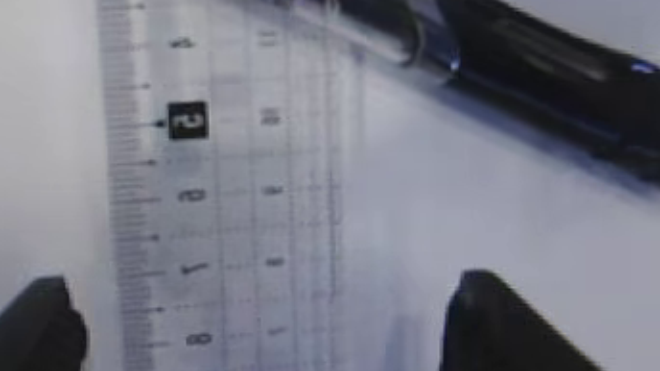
Question: Are the gripper fingertips closer than 54 mm to the ruler near <227, 122>? (Y/N)
Answer: Y

Question: Fingertips to the pen near <611, 102>, what's the distance? In millimetres, please.
Answer: 57 mm

